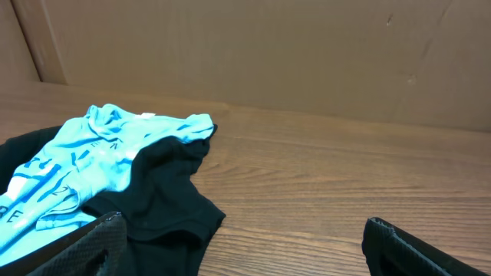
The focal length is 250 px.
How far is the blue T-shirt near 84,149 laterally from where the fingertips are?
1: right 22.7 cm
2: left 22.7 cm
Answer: 2
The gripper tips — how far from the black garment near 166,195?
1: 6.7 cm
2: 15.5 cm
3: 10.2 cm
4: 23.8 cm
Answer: 4
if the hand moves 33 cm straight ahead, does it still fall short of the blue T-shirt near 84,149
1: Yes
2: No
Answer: 2
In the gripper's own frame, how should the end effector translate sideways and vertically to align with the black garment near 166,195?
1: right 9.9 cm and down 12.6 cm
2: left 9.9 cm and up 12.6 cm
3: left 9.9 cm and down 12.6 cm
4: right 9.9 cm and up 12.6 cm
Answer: 3
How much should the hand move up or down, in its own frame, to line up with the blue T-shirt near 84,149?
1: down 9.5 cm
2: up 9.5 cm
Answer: 1
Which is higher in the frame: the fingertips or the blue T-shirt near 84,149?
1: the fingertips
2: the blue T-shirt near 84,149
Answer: 2
